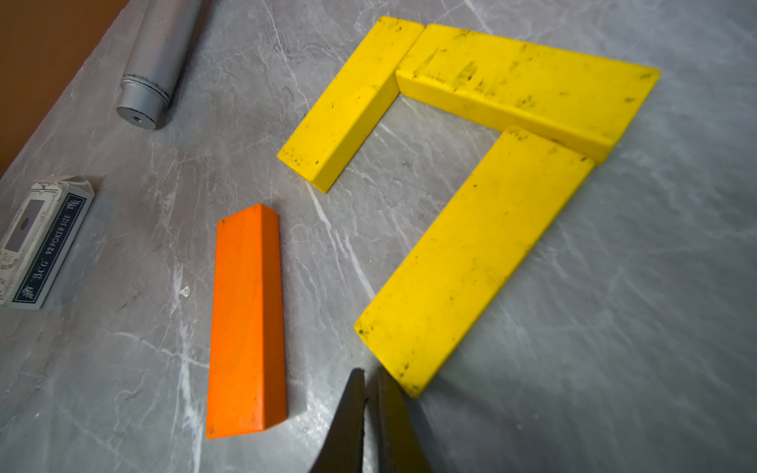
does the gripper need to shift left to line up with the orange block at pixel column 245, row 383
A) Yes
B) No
A
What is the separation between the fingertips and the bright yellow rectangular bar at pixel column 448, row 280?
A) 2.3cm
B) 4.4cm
B
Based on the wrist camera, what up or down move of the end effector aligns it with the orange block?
down: 0.9cm
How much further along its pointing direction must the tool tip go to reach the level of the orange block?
0.6cm
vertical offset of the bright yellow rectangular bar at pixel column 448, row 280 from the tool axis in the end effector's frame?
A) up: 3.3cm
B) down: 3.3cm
A
